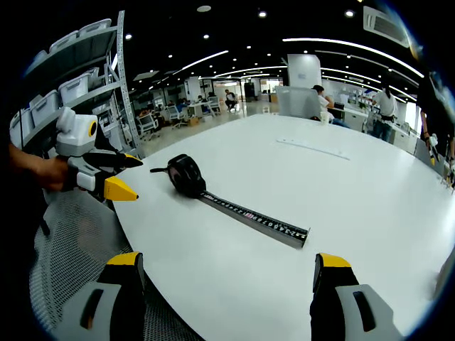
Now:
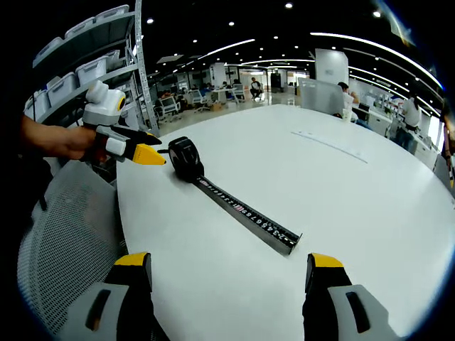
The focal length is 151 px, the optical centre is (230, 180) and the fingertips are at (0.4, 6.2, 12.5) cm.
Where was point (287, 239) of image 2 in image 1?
[298, 235]
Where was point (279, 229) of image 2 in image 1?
[289, 227]
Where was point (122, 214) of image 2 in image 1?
[129, 236]
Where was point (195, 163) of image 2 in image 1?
[197, 179]
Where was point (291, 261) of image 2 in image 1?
[304, 252]
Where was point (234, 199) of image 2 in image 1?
[243, 208]
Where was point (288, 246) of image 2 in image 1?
[301, 240]
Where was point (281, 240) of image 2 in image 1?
[294, 236]
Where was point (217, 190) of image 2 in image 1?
[223, 202]
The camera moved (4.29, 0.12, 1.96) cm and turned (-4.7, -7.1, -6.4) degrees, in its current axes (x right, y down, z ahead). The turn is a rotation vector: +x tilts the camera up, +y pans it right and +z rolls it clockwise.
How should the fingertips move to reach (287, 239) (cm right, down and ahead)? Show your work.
Match in image 1: (298, 235)
Lens distortion: too large to triangulate
Depth ≈ 17.1 cm
Right of the camera ≈ 7.1 cm
Down from the camera ≈ 7.5 cm
Offset = (right, down, depth) − fingertips = (7.1, 7.5, 17.1) − (0.4, 6.2, 12.5) = (6.7, 1.3, 4.6) cm
Between the fingers? no
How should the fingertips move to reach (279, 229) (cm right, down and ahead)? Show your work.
Match in image 1: (289, 227)
Lens distortion: too large to triangulate
Depth ≈ 18.6 cm
Right of the camera ≈ 6.4 cm
Down from the camera ≈ 6.4 cm
Offset = (right, down, depth) − fingertips = (6.4, 6.4, 18.6) − (0.4, 6.2, 12.5) = (6.0, 0.2, 6.1) cm
Between the fingers? no
